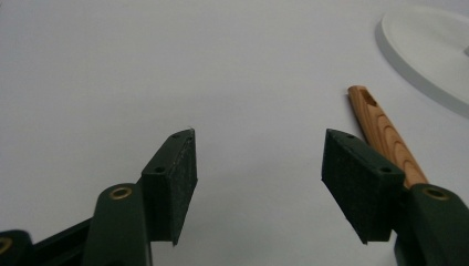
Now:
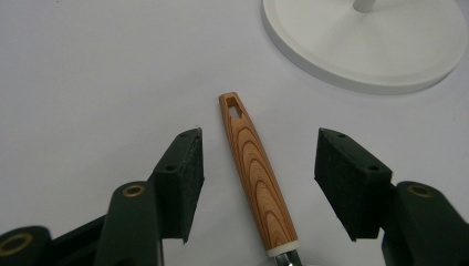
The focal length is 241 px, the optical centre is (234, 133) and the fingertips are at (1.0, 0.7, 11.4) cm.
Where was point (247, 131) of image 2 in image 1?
[385, 118]
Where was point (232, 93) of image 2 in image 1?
[363, 87]
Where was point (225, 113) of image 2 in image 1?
[358, 101]
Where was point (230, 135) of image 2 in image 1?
[367, 119]
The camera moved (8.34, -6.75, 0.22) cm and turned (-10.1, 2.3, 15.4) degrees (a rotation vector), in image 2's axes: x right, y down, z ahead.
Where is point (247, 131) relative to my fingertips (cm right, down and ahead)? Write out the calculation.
In image 1: (385, 118)
Lens distortion: small
With the camera's turn undone = (385, 118) rotated by (10.1, -2.3, -15.4) degrees = (363, 36)
Shift in x = 363 - 247 = 116 px
Pixels from centre = 363 - 234 = 129 px
Depth = (focal length * move right - pixels from centre * move ahead) / shift = (241 * 8.34 - 129 * 0.22) / 116 = (2009.94 - 28.38) / 116 = 1981.56 / 116 = 17.1 cm
Right of the camera = (x - centre x) * depth / focal length = (247 - 234) * 17.1 / 241 = 0.9 cm
Down from the camera = (y - centre y) * depth / focal length = (131 - 133) * 17.1 / 241 = -0.1 cm
Offset = (right, down, depth) - fingertips = (0.9, -0.1, 17.1) - (1.0, 0.7, 11.4) = (-0.1, -0.8, 5.7) cm
Between the fingers? no
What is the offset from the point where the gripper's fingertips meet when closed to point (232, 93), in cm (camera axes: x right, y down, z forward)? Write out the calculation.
In image 1: (363, 87)
Lens distortion: small
With the camera's turn undone = (363, 87) rotated by (10.1, -2.3, -15.4) degrees = (335, 9)
Shift in x = 335 - 232 = 103 px
Pixels from centre = 335 - 234 = 101 px
Depth = (focal length * move right - pixels from centre * move ahead) / shift = (241 * 8.34 - 101 * 0.22) / 103 = (2009.94 - 22.22) / 103 = 1987.72 / 103 = 19.3 cm
Right of the camera = (x - centre x) * depth / focal length = (232 - 234) * 19.3 / 241 = -0.2 cm
Down from the camera = (y - centre y) * depth / focal length = (93 - 133) * 19.3 / 241 = -3.2 cm
Offset = (right, down, depth) - fingertips = (-0.2, -3.2, 19.3) - (1.0, 0.7, 11.4) = (-1.2, -3.9, 7.9) cm
Between the fingers? no
